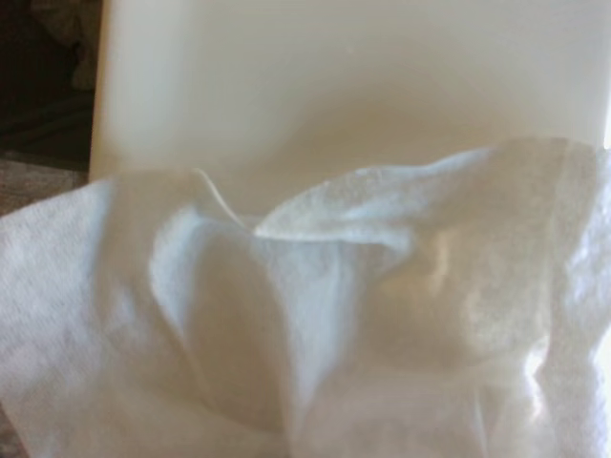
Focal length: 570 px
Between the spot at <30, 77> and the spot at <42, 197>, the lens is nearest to the spot at <30, 77>.
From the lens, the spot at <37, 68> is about 699 mm away.
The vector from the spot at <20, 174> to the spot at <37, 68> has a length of 298 mm.
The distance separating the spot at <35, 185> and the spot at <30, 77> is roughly 322 mm.
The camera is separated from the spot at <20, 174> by 939 mm.
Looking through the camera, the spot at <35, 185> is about 947 mm away.
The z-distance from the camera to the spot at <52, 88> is 694 mm.
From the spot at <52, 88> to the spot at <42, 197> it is 313 mm.
